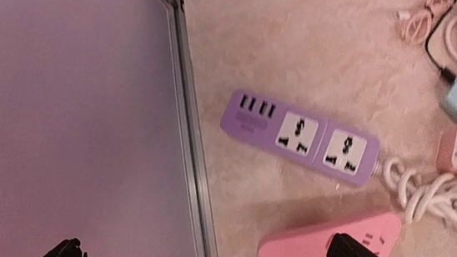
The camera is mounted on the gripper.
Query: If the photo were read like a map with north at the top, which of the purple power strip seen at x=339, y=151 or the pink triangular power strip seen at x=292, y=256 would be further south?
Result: the pink triangular power strip
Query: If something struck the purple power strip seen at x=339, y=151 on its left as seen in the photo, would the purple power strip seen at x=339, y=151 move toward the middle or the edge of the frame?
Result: the edge
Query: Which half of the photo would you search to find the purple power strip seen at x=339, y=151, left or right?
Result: right
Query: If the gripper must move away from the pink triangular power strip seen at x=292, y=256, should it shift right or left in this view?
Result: left
